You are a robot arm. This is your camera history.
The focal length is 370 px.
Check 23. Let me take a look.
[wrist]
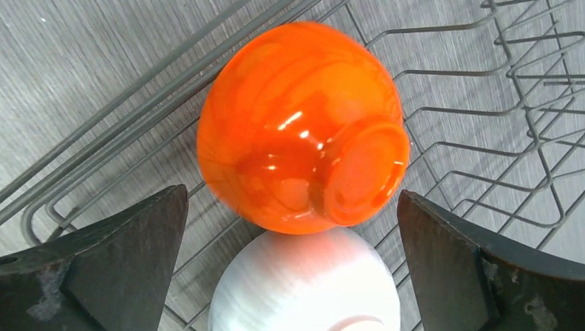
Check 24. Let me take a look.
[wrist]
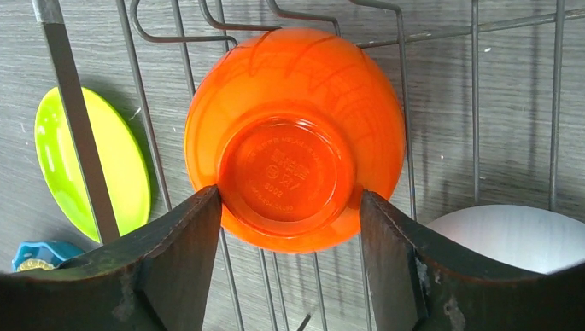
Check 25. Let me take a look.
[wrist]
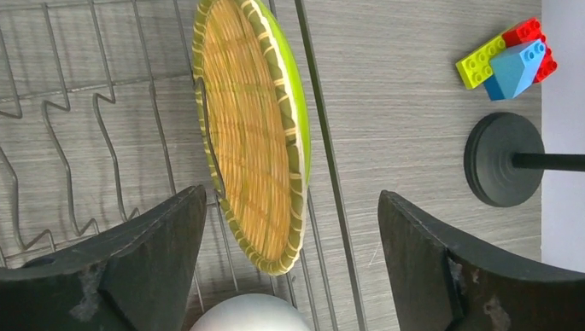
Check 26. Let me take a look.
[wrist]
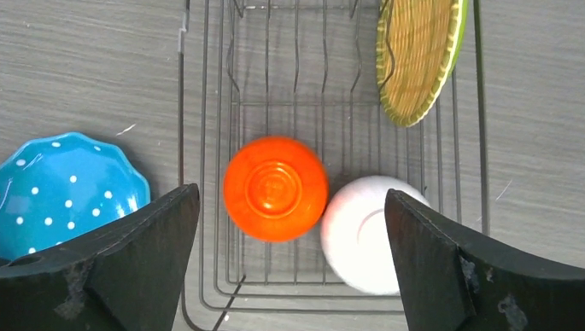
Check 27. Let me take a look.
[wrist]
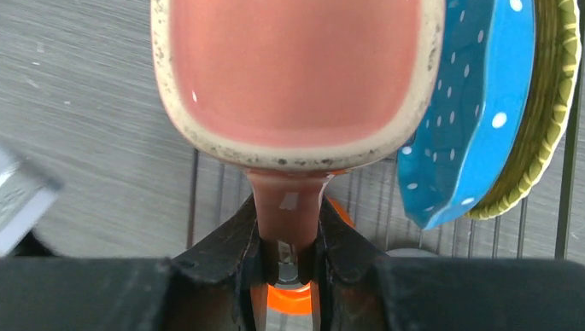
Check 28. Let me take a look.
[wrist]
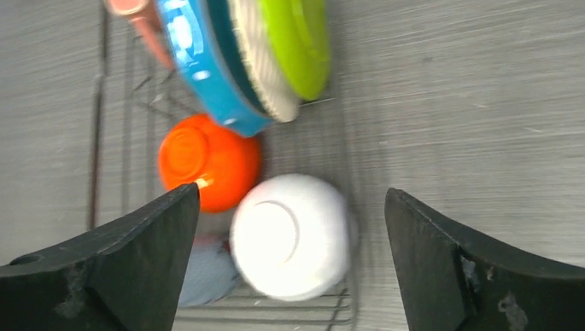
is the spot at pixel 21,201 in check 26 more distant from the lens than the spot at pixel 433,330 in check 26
yes

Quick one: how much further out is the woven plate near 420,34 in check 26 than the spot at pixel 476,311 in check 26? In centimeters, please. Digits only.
23.0

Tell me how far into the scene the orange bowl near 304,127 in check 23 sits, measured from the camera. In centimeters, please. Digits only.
15.0

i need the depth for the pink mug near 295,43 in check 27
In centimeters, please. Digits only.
7.8

